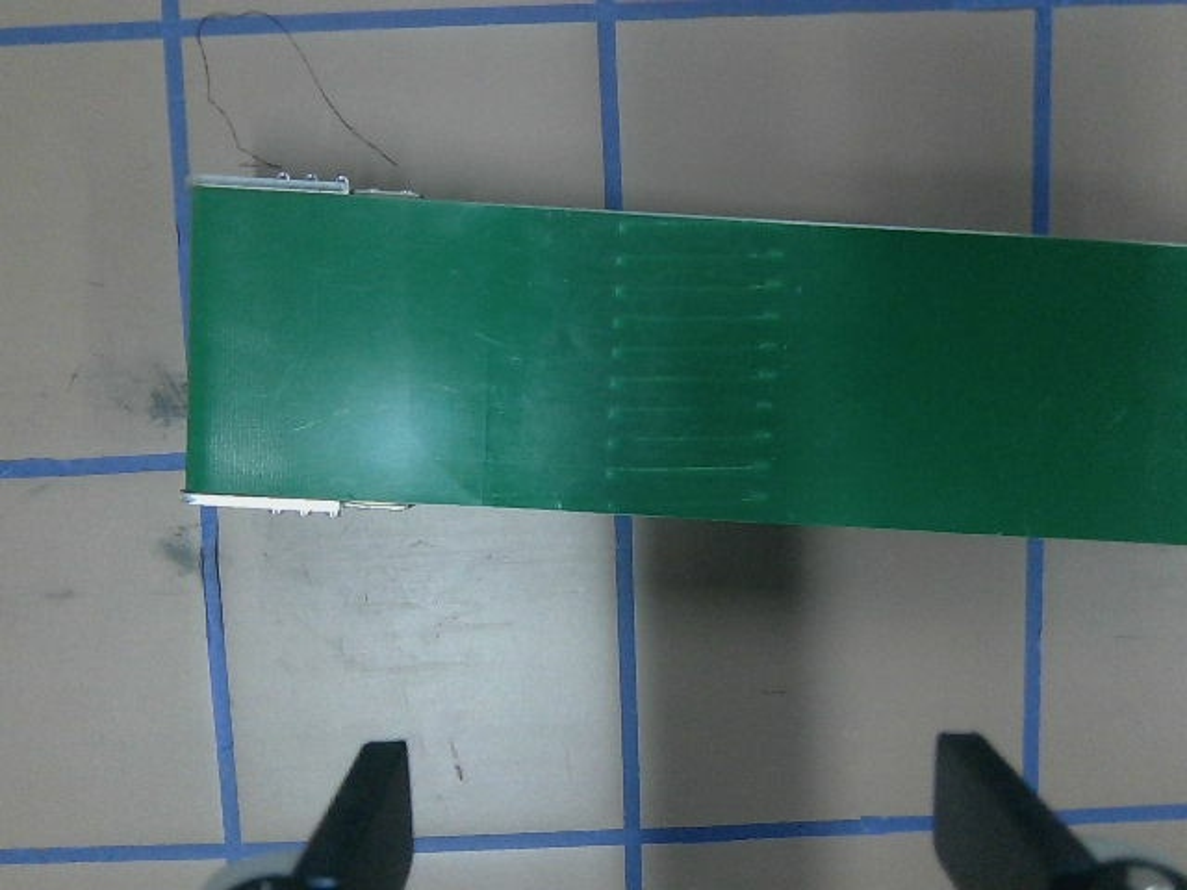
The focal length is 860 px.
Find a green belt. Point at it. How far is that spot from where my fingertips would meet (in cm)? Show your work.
Where the fingertips would meet: at (664, 756), depth ≈ 16.0 cm
Green belt: at (405, 351), depth ≈ 42.5 cm
Forward = object depth - fingertip depth = 42.5 - 16.0 = 26.5 cm
Right of the fingertips ≈ -10.9 cm
Down from the fingertips ≈ -10.4 cm
Straight-line distance = sqrt(forward^2 + right^2 + down^2) = sqrt(26.5^2 + (-10.9)^2 + (-10.4)^2) = 30.5 cm
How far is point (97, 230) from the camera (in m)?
0.49
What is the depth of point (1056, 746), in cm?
51.9
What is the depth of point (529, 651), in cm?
51.2
